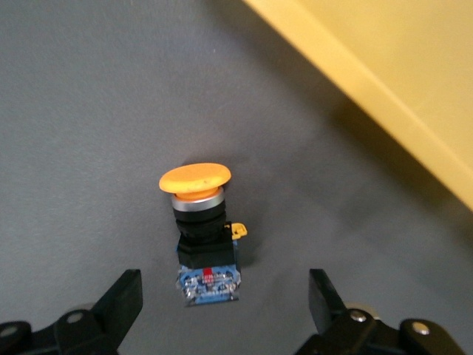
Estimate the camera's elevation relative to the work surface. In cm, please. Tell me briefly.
The camera is 17.4 centimetres above the work surface.
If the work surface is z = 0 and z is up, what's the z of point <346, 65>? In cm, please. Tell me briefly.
Relative to the work surface, the height of point <346, 65> is 3.3 centimetres.
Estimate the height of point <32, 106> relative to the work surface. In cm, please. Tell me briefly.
Point <32, 106> is 0.0 centimetres above the work surface.
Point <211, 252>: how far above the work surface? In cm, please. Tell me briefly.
Measured up from the work surface, point <211, 252> is at 2.7 centimetres.
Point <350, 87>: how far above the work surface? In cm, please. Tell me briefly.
Relative to the work surface, the height of point <350, 87> is 3.3 centimetres.
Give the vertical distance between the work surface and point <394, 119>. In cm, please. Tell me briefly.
Measured up from the work surface, point <394, 119> is at 3.3 centimetres.
